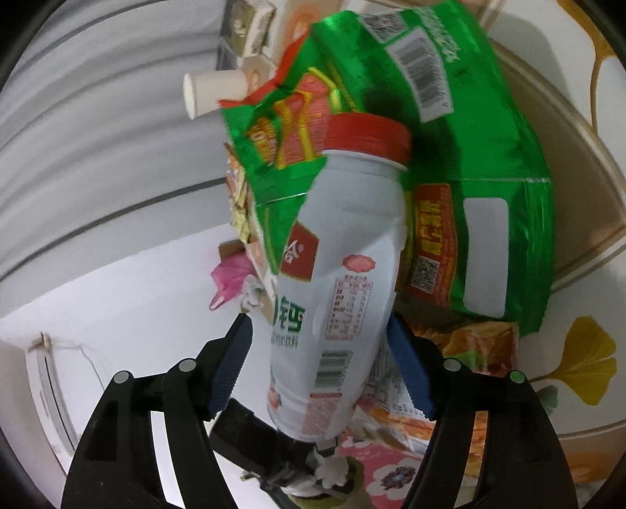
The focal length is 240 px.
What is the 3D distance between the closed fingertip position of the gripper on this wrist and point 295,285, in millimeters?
41

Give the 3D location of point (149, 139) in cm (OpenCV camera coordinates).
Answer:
(-74.2, -54.5, 76.2)

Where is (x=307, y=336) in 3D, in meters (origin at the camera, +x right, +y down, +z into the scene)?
(-0.004, 0.031, 0.101)

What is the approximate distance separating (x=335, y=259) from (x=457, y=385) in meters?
0.067

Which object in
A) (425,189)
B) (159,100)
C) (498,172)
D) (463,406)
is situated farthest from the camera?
(159,100)

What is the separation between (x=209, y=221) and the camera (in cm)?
112.2

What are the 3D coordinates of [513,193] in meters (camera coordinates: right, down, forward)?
(0.085, -0.030, 0.076)

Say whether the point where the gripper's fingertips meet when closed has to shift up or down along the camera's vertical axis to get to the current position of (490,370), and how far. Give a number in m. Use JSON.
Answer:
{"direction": "down", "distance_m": 0.023}

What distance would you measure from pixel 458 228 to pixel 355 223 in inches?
2.45

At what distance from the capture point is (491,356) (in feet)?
0.328

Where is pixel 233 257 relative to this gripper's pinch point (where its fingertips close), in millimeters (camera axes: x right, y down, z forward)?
(-463, -66, 1136)

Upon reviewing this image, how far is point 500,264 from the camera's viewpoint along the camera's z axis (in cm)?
9.4

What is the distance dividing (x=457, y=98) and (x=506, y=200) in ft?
0.171

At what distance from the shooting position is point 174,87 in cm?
63.2

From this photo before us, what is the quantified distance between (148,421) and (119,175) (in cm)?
123.1

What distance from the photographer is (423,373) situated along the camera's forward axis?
76 mm

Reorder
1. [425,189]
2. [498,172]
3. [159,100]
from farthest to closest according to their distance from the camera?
[159,100], [425,189], [498,172]

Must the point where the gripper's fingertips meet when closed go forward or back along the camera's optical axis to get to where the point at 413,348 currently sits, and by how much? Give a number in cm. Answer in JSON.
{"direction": "back", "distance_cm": 4.1}

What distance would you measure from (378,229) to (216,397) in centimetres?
8.6

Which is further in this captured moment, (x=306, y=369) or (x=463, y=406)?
(x=306, y=369)

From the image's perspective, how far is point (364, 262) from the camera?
9.4cm

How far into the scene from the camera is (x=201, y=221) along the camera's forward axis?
3.628 feet

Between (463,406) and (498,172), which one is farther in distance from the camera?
(498,172)

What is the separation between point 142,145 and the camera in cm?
75.6

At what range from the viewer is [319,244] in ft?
0.305

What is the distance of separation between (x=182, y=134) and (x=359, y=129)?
112.5 centimetres
